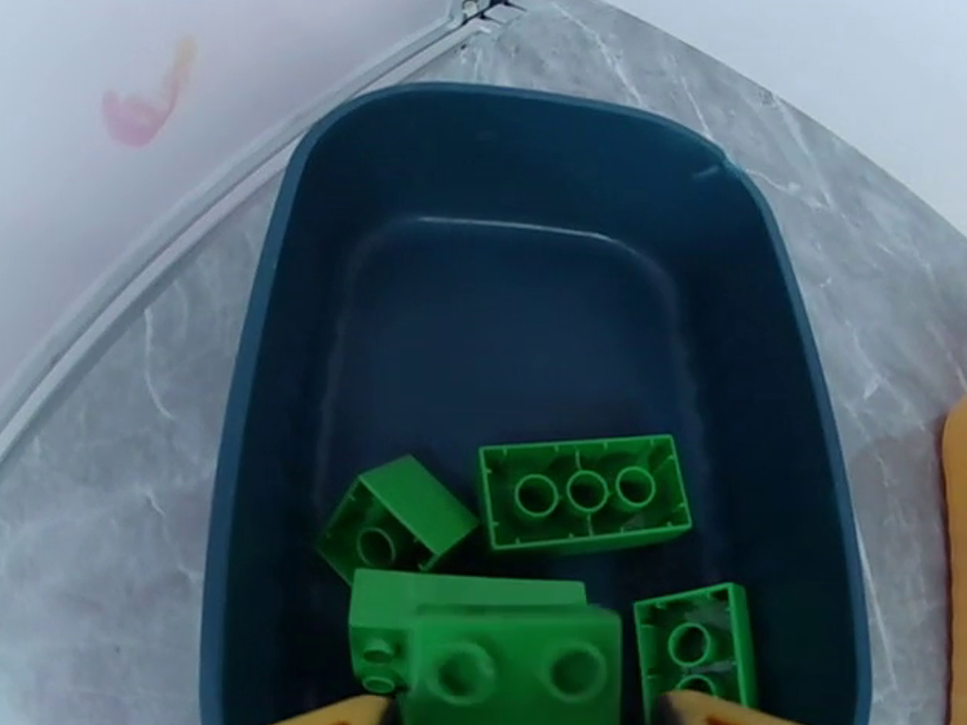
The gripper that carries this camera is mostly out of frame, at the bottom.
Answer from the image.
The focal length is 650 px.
If the hand keeps moving straight where it points, how far until the fingertips are level with the teal tub @ [551, 150]? Give it in cm. Digits only. -> 19.2
wrist camera vertical offset from the gripper axis to the teal tub @ [551, 150]
Give it in cm. Digits only. Positive means down. -> -6.2
In the end effector's frame, what is the left/right and up/down move toward the green brick @ [503, 690]? Give it in cm. Digits only. Use signs: + is left and down. -> (0.6, -1.5)
